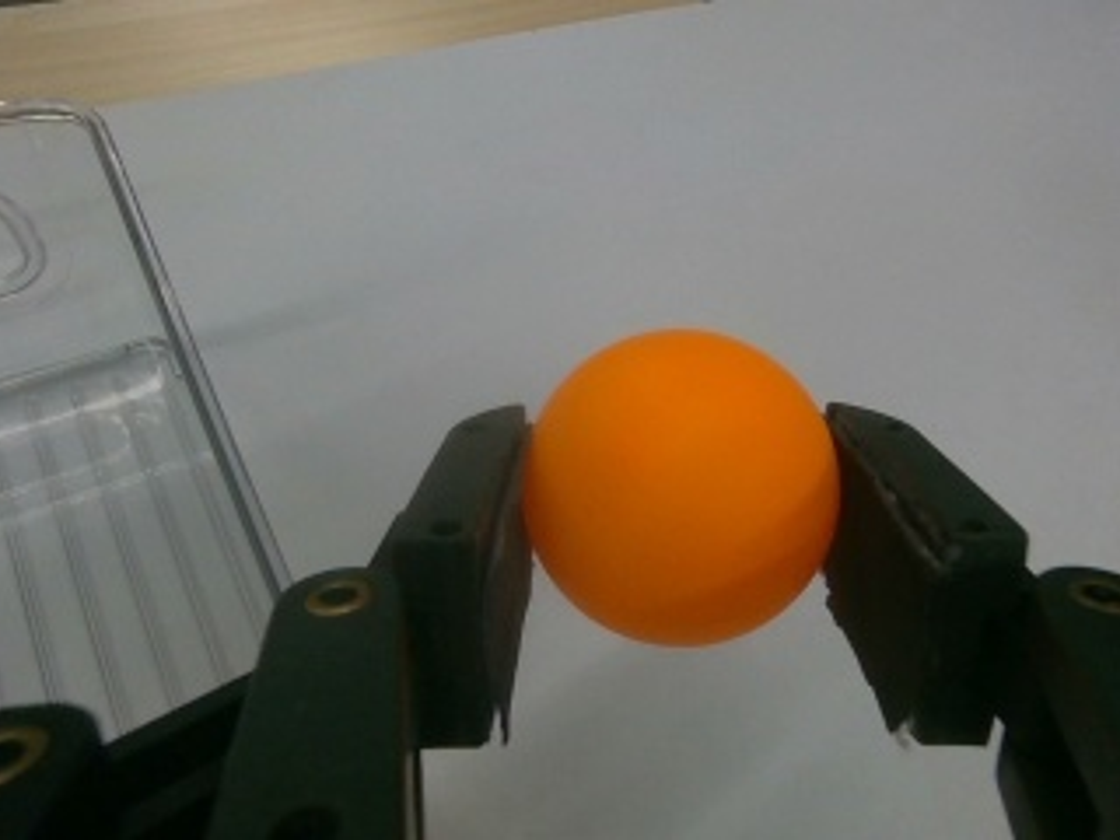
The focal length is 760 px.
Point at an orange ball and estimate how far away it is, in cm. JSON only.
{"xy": [680, 470], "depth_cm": 7.1}
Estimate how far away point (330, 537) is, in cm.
19.1
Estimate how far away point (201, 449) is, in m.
0.197
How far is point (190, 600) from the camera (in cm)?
17.6
